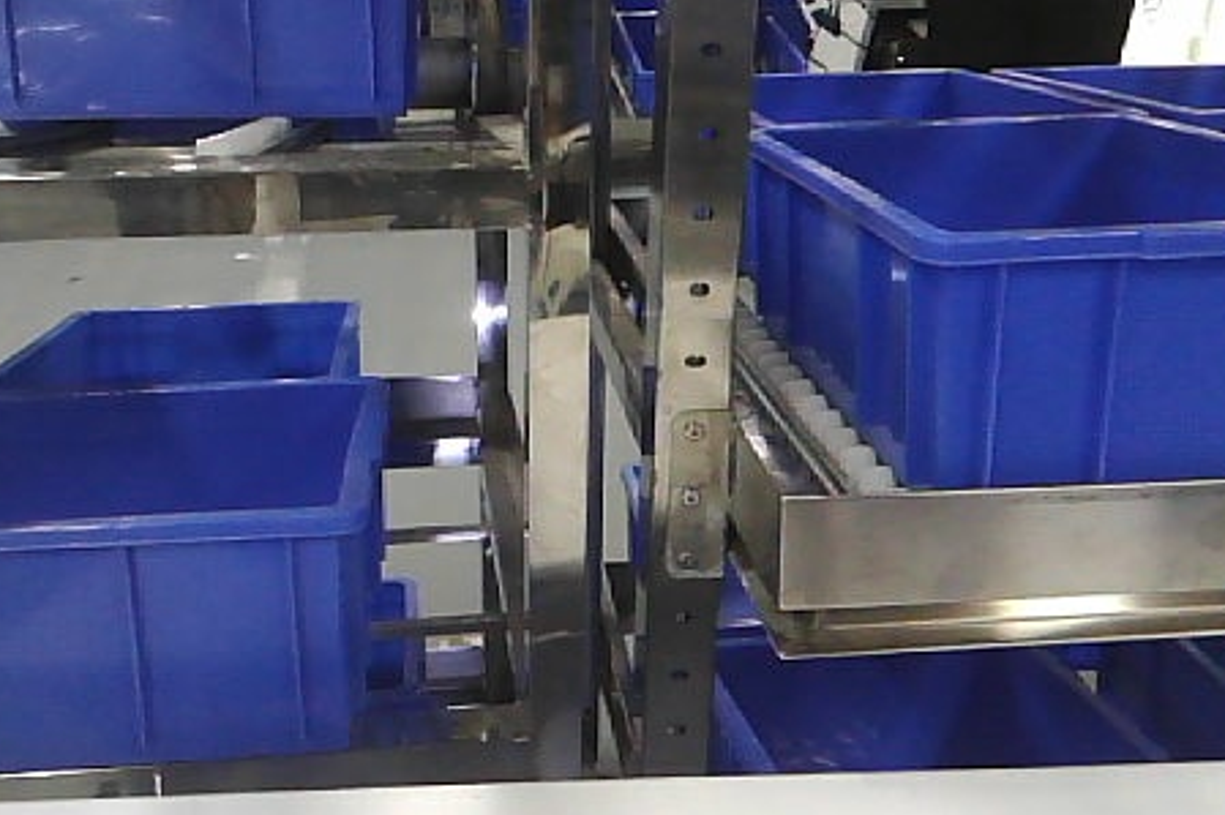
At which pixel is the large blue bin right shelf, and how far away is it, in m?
(1054, 293), 0.745 m
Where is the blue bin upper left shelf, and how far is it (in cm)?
(66, 14), 110.5 cm
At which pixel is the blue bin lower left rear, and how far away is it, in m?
(181, 344), 1.571 m
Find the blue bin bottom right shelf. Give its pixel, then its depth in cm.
(1212, 696), 131.6 cm
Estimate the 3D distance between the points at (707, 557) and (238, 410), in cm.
46.0
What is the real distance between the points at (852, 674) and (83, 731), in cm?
78.9
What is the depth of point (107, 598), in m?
0.851
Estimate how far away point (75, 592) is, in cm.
85.1
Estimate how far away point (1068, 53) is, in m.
2.785
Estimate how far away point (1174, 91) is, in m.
1.691
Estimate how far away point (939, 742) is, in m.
1.420
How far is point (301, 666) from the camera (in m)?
0.875
